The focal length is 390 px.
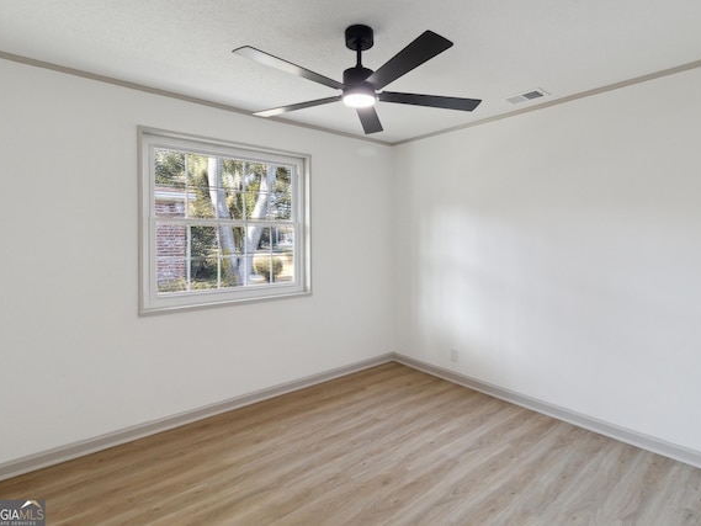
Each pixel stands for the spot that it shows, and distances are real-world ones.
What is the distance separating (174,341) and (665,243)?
11.9ft

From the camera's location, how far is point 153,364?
297cm

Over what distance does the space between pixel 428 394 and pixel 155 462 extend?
2.28m

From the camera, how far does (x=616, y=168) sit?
2.79 metres

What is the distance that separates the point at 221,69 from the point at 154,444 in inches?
104

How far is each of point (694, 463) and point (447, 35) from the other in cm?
309

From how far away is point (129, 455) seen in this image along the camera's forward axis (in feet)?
8.85

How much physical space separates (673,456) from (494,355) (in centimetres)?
140

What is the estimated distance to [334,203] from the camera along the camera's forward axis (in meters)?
4.06

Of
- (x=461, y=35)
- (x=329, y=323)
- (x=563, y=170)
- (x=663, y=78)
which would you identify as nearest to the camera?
(x=461, y=35)

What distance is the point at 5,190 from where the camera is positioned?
242 cm

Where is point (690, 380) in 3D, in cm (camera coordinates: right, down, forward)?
(223, 77, 249)

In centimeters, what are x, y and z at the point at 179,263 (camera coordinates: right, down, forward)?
(-138, 0, 319)

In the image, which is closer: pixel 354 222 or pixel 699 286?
pixel 699 286

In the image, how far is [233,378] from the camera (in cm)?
338

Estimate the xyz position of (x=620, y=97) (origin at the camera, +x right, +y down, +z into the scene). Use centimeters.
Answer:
(194, -119, 275)

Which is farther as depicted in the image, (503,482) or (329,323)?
(329,323)

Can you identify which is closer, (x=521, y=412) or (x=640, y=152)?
(x=640, y=152)

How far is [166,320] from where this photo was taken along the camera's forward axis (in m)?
3.04

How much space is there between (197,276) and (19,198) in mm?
1238

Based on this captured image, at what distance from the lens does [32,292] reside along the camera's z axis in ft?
8.23

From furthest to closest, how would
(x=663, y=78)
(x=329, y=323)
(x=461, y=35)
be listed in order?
(x=329, y=323) → (x=663, y=78) → (x=461, y=35)

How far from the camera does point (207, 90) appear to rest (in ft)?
9.64
